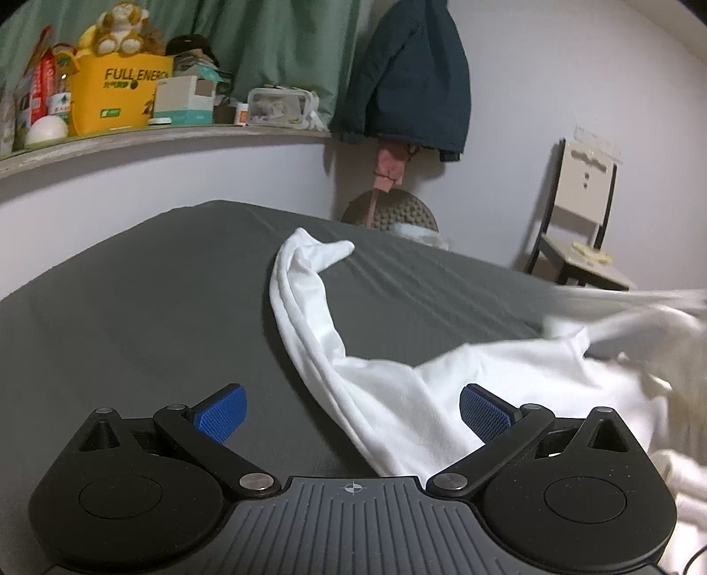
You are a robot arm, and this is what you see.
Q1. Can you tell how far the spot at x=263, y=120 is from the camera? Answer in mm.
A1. I'd say 1102mm.

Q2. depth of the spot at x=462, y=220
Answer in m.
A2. Maybe 1.694m.

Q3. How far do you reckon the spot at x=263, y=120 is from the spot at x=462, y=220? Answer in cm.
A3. Around 113.4cm, point to point.

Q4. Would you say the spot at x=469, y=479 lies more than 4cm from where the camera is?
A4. yes

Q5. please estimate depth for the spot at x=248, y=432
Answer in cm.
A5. The spot at x=248, y=432 sits about 20.7cm away.

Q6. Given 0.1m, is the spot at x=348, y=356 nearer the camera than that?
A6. no

